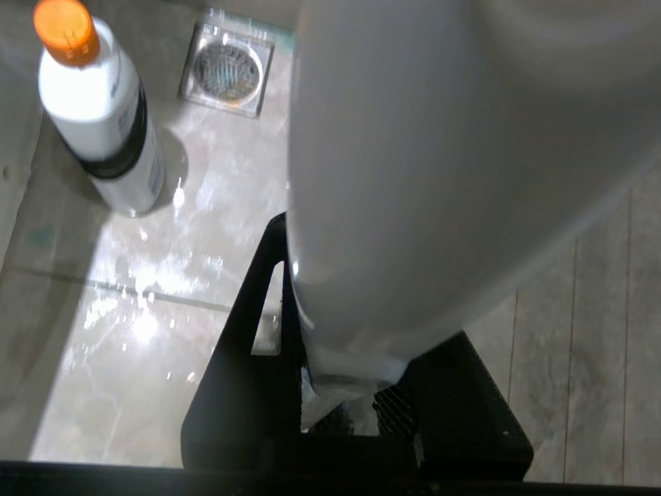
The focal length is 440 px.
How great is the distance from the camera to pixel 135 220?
478mm

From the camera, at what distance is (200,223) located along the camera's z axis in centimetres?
49.8

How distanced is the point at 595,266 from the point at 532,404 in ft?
0.679

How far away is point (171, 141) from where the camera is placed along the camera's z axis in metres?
0.503

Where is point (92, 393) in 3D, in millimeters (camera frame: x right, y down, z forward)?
(-248, 152, 437)

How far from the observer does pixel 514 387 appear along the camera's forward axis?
557mm

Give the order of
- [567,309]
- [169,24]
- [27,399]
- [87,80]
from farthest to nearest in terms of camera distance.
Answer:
1. [567,309]
2. [169,24]
3. [27,399]
4. [87,80]

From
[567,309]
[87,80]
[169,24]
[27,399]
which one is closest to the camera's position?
[87,80]

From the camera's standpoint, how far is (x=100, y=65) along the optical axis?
257mm

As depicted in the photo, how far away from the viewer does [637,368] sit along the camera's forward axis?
607mm

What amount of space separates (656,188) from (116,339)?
0.756 m

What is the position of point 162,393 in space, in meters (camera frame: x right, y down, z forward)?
(-0.180, 0.156, 0.458)

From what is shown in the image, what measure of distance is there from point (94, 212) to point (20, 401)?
0.208m

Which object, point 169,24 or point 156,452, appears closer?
point 156,452

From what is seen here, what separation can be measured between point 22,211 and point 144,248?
0.437ft

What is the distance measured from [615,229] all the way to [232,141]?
53.3 centimetres

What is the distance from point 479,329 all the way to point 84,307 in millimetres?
457

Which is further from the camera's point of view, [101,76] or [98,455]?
[98,455]

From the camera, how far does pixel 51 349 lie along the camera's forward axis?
43.2cm

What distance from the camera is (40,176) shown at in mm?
455

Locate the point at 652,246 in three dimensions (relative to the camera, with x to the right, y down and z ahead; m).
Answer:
(0.448, -0.001, 0.653)

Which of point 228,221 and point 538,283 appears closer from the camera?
point 228,221

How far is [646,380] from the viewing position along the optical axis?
0.607m
